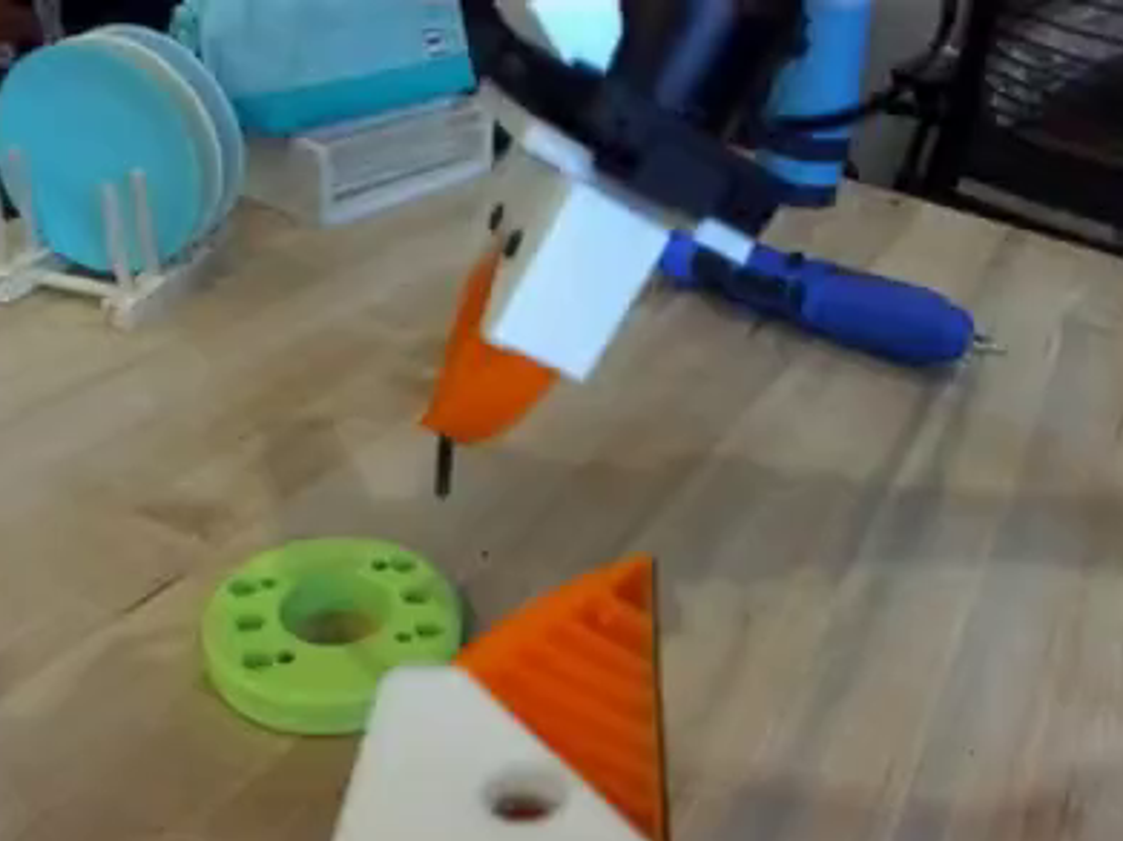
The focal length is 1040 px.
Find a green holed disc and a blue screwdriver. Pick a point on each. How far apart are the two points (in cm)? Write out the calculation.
Green holed disc: at (334, 612), depth: about 40.4 cm
Blue screwdriver: at (883, 317), depth: about 64.7 cm
Offset across the image: about 30.9 cm
Depth offset = 64.7 - 40.4 = 24.3 cm
Total distance = sqrt(offset across the image^2 + depth offset^2) = sqrt(30.9^2 + 24.3^2) = 39.3 cm
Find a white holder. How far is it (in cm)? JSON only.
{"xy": [147, 285], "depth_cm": 56.7}
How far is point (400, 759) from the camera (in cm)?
11.4
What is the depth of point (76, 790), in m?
0.329
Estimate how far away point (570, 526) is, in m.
0.477
